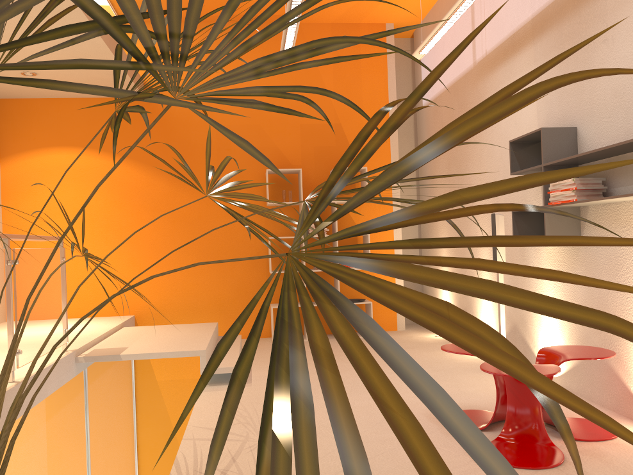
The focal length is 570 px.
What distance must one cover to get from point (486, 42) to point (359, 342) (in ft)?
16.9

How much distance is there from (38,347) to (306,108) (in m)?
4.33

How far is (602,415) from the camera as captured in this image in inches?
21.1

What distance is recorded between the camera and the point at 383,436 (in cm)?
326

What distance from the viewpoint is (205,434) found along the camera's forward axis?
3.41 m

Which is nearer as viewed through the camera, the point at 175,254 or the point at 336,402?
the point at 336,402

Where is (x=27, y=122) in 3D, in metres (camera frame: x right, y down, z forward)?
(-3.38, -1.34, 6.64)

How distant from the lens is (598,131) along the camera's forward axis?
3.63 metres

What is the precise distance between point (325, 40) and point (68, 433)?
414 cm

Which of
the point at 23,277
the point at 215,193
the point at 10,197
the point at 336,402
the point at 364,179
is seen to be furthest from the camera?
the point at 10,197

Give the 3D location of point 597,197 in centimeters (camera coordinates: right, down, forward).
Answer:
(172, -24, 349)

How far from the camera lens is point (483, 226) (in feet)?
17.9

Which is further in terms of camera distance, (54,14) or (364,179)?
(54,14)

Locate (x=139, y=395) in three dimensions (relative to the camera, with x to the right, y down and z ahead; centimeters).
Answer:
(-210, 188, 673)

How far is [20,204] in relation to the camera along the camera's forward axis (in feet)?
21.7

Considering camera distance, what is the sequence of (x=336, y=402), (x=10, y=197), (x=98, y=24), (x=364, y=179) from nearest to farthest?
(x=336, y=402)
(x=98, y=24)
(x=364, y=179)
(x=10, y=197)

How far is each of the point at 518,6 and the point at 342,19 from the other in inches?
111

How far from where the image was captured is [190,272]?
682 centimetres

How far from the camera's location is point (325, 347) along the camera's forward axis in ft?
2.43

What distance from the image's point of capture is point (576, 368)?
13.0 ft

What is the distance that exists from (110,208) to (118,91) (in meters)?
5.97

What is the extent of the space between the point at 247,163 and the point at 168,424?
10.7 ft

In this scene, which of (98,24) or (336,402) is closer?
(336,402)
